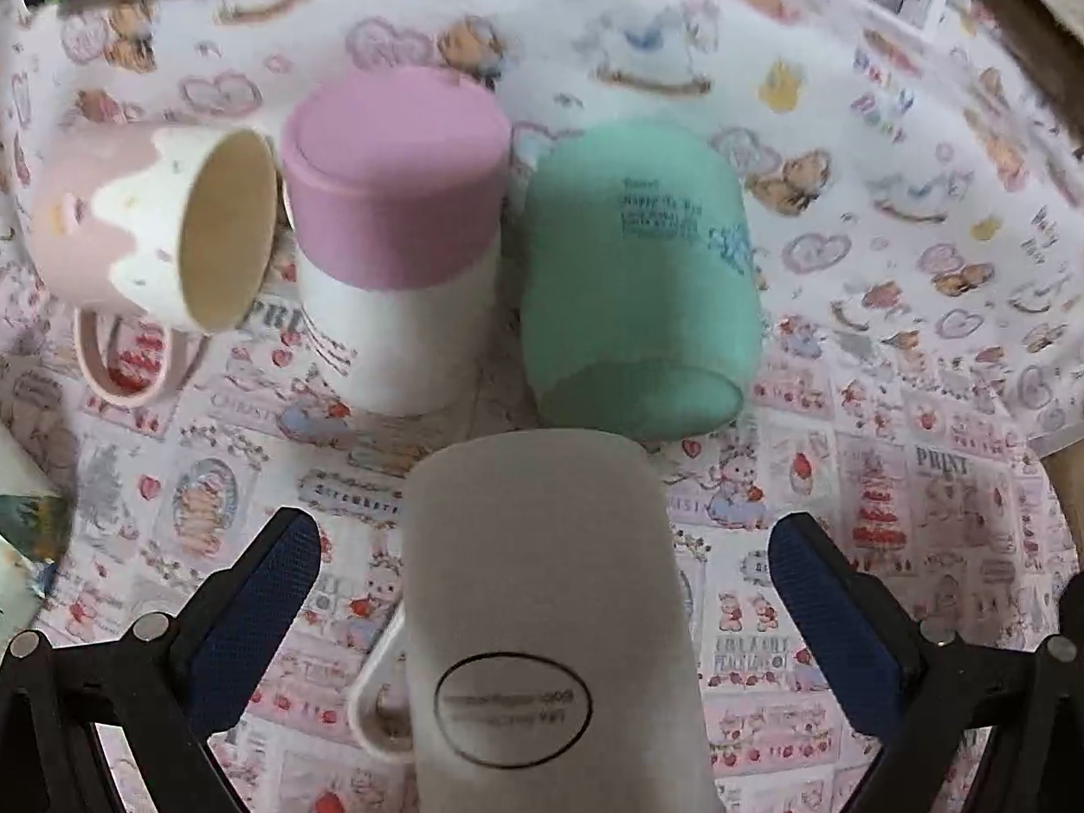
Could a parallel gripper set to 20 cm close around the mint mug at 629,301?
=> yes
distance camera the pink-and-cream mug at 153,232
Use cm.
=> 13.8 cm
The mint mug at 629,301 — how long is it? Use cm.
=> 11.8 cm
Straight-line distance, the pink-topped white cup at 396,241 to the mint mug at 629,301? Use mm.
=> 67 mm
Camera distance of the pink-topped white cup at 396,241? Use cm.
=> 12.9 cm
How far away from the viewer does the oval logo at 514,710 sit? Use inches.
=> 3.7 in
